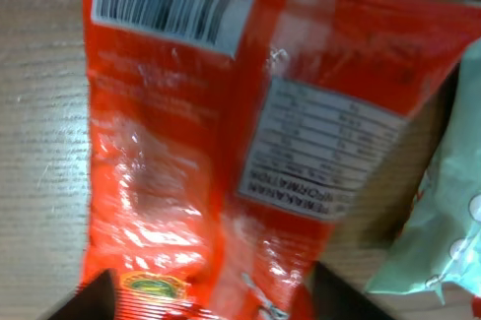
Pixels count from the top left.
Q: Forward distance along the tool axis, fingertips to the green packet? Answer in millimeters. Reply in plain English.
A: The along-axis distance from the fingertips to the green packet works out to 36 mm.
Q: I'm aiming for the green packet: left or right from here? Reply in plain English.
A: Measured against the claw, the green packet lies right.
